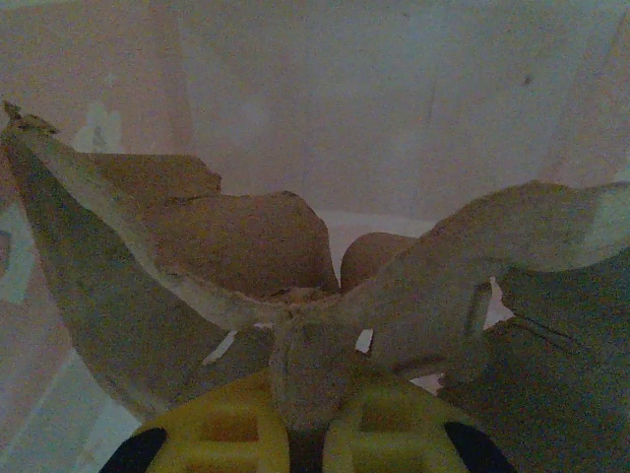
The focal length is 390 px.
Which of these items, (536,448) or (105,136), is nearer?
(536,448)

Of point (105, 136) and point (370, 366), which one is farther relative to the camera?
point (105, 136)

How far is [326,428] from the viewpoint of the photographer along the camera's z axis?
2.49 inches

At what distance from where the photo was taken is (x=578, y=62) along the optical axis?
0.748 feet

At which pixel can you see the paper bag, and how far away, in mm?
[413,286], 62 mm

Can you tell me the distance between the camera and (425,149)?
0.24 m

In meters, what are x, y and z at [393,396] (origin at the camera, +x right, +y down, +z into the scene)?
(0.015, 0.029, 0.071)

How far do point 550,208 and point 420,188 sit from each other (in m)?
0.19

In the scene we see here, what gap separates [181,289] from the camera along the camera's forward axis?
0.07m

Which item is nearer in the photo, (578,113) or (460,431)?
(460,431)

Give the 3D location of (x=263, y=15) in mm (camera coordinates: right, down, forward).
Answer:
(-28, -134, 231)

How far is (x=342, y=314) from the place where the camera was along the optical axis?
0.06 metres

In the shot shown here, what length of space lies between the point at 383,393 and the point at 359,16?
0.739 feet

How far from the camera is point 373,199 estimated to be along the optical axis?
250 millimetres

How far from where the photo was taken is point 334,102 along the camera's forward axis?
0.786 feet

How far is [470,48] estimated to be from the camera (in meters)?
0.23

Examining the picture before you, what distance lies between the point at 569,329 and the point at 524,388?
20 mm
